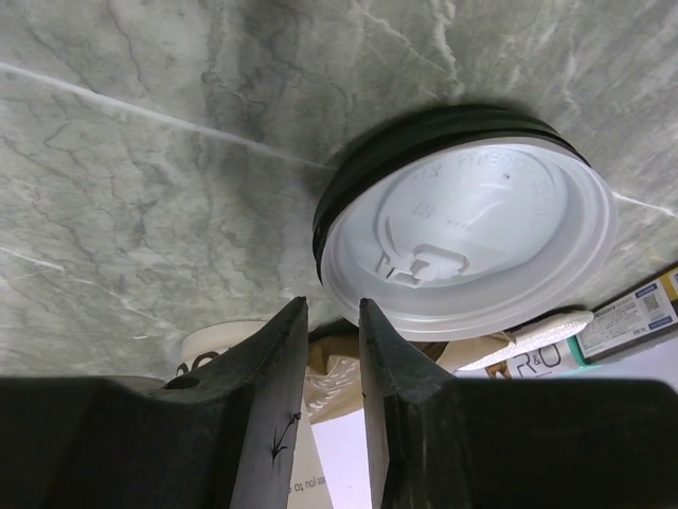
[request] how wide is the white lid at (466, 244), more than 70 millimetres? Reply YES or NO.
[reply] YES.
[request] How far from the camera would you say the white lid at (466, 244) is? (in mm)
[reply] 151
